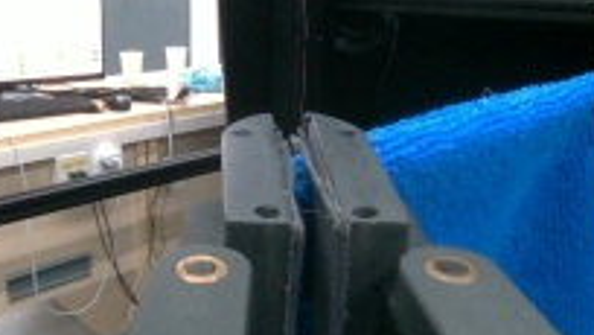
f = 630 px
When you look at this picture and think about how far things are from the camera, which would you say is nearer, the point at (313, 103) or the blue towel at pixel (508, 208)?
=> That would be the blue towel at pixel (508, 208).
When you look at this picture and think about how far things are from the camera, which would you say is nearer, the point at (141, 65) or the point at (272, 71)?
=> That would be the point at (272, 71).
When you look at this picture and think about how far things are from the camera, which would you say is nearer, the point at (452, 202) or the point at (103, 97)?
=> That would be the point at (452, 202).
